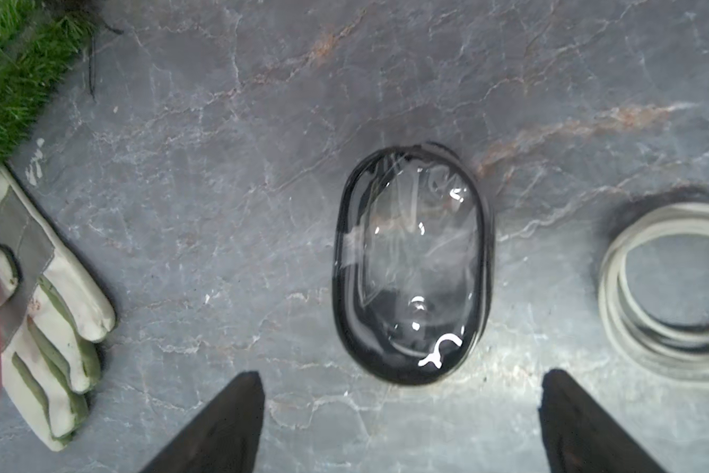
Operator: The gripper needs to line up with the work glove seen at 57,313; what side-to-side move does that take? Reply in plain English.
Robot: 257 mm left, more or less.
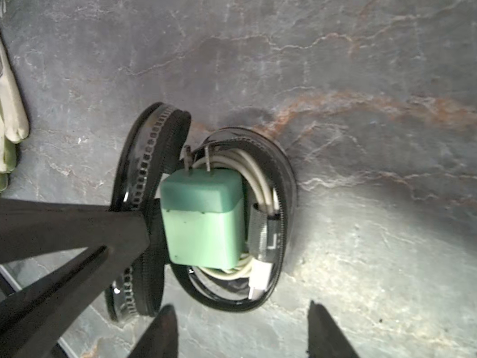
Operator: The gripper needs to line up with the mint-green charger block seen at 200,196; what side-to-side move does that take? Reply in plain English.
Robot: 18 mm left, more or less.
